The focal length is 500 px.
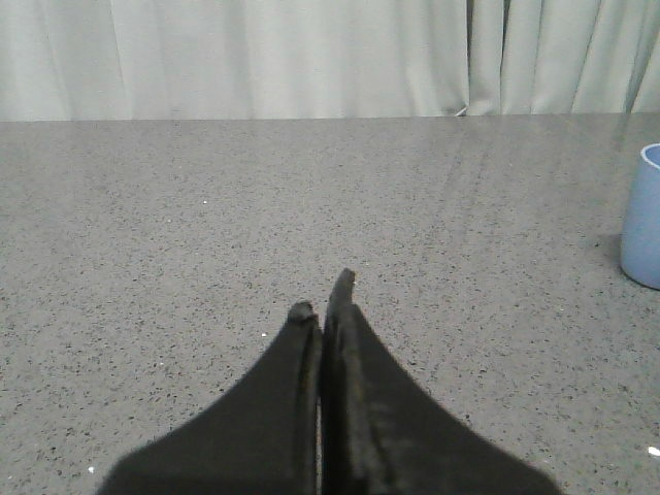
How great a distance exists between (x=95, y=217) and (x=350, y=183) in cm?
27.9

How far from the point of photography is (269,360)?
0.091 metres

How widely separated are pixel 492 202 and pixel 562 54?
0.377 m

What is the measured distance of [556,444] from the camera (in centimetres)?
29.7

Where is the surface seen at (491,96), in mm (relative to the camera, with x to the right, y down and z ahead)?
(257, -205, 813)

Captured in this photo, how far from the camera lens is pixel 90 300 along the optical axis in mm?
406

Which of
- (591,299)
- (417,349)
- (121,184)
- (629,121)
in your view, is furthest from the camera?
(629,121)

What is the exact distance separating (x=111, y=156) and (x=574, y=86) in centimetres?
70.7

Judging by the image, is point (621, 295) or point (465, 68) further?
point (465, 68)

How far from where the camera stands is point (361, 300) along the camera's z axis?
0.409 metres

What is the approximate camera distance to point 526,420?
0.311 m

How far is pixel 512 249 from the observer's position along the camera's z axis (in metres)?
0.479

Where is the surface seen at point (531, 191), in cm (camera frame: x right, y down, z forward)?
(23.2, -3.8, 58.6)

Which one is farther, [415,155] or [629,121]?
[629,121]

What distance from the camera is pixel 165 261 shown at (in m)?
0.454

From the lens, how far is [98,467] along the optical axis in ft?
0.921

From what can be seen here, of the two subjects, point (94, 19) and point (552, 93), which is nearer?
point (94, 19)

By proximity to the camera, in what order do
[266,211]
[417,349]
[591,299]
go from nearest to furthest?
[417,349] → [591,299] → [266,211]

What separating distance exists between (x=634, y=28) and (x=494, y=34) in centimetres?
23.1

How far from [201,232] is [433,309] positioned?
9.38 inches

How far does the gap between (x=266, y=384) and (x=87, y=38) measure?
2.523ft

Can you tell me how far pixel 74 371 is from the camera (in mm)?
341

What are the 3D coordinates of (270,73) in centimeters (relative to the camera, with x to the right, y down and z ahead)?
(-9.2, -22.9, 77.1)
